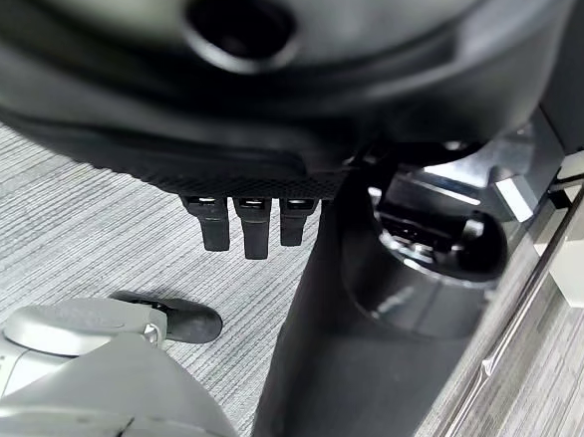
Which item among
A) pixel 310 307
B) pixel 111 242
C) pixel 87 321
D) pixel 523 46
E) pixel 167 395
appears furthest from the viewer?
pixel 111 242

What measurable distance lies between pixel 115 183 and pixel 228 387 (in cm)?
45.1

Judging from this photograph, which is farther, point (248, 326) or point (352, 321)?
point (248, 326)

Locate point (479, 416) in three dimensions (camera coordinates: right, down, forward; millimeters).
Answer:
(446, 471, 681)

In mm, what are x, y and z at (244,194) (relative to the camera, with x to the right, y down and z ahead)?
(-15, -7, 95)

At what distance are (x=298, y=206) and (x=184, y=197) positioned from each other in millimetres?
52

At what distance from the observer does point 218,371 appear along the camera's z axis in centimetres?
59.0

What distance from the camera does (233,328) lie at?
609mm

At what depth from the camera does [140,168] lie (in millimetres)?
70

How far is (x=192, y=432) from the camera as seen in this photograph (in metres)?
0.12

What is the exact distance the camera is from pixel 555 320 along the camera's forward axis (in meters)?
0.88

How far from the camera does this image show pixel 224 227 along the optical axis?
0.509 ft

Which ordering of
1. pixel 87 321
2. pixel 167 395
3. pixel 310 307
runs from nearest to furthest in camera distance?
pixel 310 307
pixel 167 395
pixel 87 321

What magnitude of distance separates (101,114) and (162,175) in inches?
0.76

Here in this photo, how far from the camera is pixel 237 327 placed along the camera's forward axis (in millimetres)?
612

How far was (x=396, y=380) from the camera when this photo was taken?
0.212 feet

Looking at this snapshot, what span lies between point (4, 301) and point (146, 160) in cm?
63.7

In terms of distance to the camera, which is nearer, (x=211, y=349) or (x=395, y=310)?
(x=395, y=310)

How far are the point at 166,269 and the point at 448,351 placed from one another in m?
0.59

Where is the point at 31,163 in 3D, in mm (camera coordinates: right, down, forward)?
(-448, -93, 536)

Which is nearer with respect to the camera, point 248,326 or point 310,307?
point 310,307

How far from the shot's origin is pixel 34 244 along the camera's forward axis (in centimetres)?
52.4

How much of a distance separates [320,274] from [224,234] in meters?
0.10
